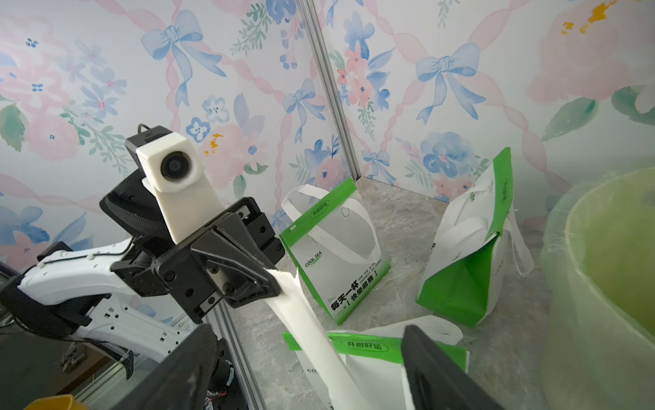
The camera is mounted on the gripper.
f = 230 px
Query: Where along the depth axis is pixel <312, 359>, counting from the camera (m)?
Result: roughly 0.138 m
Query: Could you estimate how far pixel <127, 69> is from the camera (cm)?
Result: roughly 53.2 cm
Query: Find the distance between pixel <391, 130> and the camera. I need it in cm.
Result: roughly 75.5 cm
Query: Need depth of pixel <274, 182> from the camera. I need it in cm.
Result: roughly 83.0 cm
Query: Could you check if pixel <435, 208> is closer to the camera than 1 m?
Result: yes
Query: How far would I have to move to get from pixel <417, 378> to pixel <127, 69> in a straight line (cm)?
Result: roughly 73.9 cm
